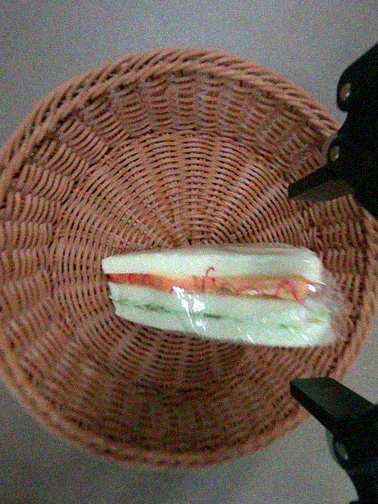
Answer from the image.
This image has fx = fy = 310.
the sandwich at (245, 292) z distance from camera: 7 in
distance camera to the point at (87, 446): 8 in
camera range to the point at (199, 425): 9 in
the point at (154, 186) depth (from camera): 9 in
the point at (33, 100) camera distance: 9 in
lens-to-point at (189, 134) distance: 10 in
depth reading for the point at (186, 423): 9 in
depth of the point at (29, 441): 10 in
